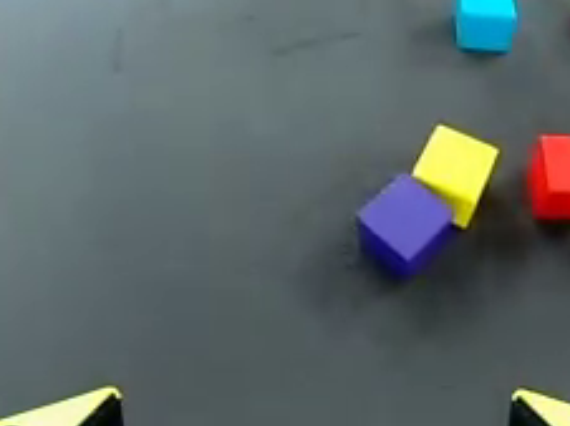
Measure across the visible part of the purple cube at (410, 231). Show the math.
Real size: about 3.4 cm
Edges: (375, 196), (432, 253)
Size in the image = sqrt((432 - 375)^2 + (253 - 196)^2) = 81 px
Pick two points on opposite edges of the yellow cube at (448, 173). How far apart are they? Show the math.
Real size: about 3.0 cm
Edges: (420, 160), (482, 189)
Size in the image = sqrt((482 - 420)^2 + (189 - 160)^2) = 68 px
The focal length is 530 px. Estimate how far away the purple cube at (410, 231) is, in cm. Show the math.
Depth = focal length * real size / size in the image = 530 * 3.4 / 81 = 22.2 cm
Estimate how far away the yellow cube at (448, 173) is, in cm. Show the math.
Depth = focal length * real size / size in the image = 530 * 3.0 / 68 = 23.4 cm
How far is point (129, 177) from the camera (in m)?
0.279
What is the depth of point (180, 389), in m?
0.225
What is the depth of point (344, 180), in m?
0.263
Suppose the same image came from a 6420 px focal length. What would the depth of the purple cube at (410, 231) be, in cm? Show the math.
Depth = focal length * real size / size in the image = 6420 * 3.4 / 81 = 269.5 cm
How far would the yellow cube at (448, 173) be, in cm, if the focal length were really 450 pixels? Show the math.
Depth = focal length * real size / size in the image = 450 * 3.0 / 68 = 19.9 cm
